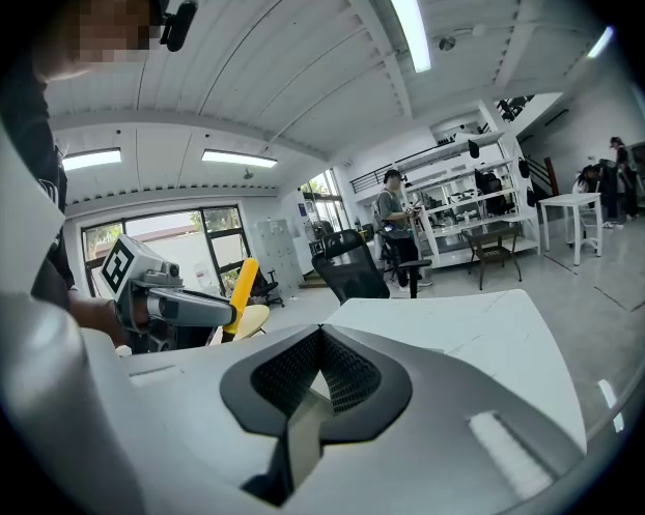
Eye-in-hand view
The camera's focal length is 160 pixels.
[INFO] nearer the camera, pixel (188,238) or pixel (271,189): pixel (188,238)
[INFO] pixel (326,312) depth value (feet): 7.8
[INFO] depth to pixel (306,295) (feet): 11.0
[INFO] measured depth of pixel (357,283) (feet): 3.7
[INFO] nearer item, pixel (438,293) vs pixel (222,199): pixel (438,293)
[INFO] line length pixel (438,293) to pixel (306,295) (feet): 8.2
